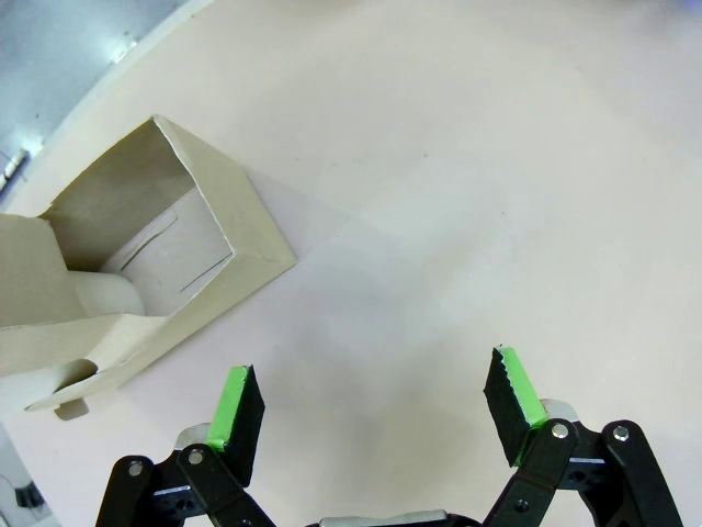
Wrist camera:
From the camera, how far is pixel 128,78?
(A) 511 mm (B) 276 mm (C) 149 mm
-> B
From the camera, how far is the brown cardboard carrier at 133,273?
(A) 262 mm (B) 127 mm
-> A
From the camera, how far is pixel 31,161?
(A) 1354 mm (B) 2468 mm
-> A
From the camera, how far is pixel 283,293?
(A) 247 mm (B) 157 mm
-> A
From the camera, how far is pixel 680,179?
(A) 53 mm (B) 106 mm (C) 213 mm
-> C
